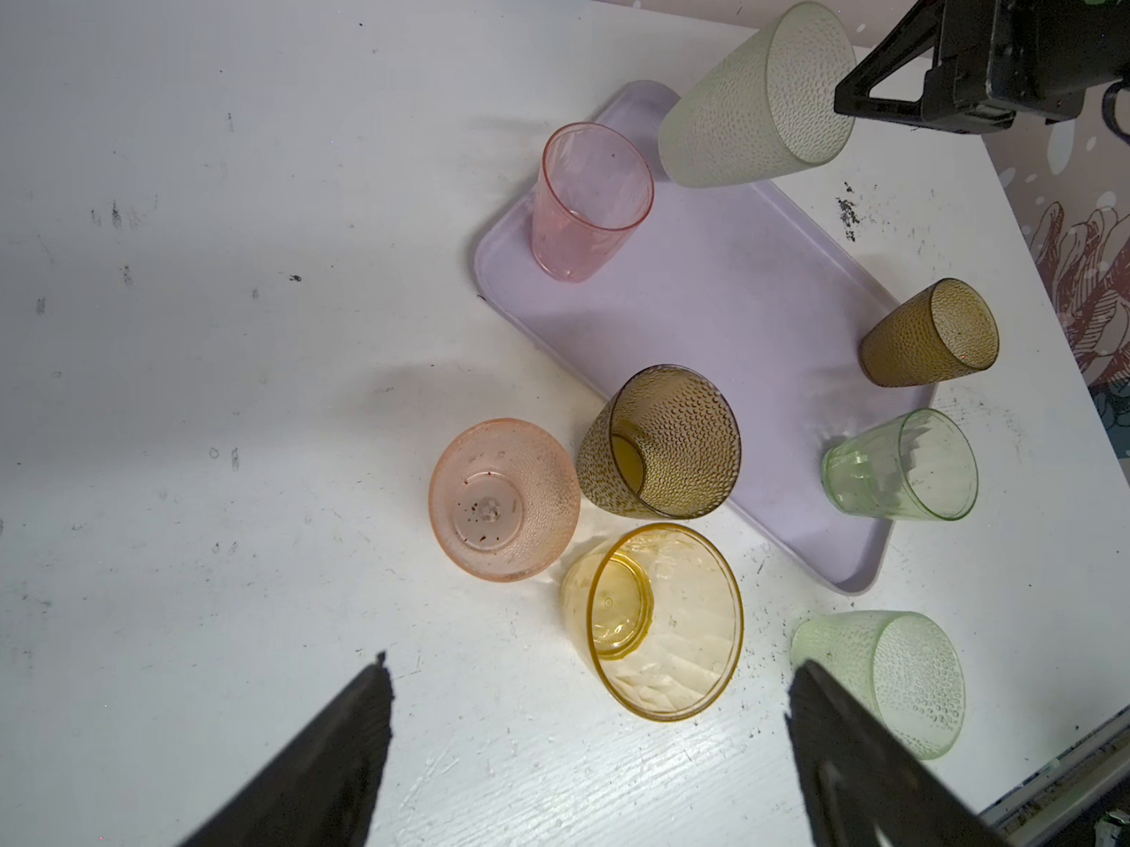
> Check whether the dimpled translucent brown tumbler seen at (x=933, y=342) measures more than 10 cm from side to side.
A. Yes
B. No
B. No
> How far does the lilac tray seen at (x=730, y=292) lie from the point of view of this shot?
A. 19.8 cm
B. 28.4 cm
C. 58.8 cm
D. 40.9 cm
D. 40.9 cm
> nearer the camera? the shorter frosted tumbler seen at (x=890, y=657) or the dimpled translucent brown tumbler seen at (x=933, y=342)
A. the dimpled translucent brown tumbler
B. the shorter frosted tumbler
B. the shorter frosted tumbler
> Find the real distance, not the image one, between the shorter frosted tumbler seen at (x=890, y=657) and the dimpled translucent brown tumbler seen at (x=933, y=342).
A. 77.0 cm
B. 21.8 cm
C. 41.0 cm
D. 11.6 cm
B. 21.8 cm
